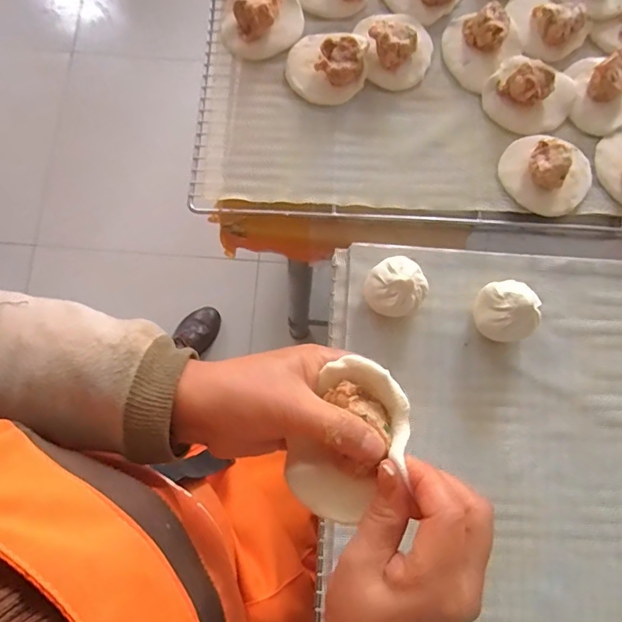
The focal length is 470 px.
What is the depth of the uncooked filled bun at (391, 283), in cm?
42.9
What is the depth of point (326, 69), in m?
0.479
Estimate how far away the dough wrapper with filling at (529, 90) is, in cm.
49.0
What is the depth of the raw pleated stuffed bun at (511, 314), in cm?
42.4
